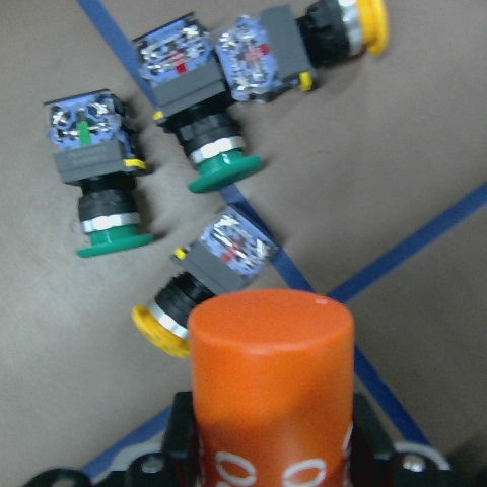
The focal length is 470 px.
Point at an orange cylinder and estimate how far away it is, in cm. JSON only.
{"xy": [272, 352], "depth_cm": 11.8}
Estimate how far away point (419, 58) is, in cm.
24.3
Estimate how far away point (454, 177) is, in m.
0.25
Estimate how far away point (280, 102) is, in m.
0.25
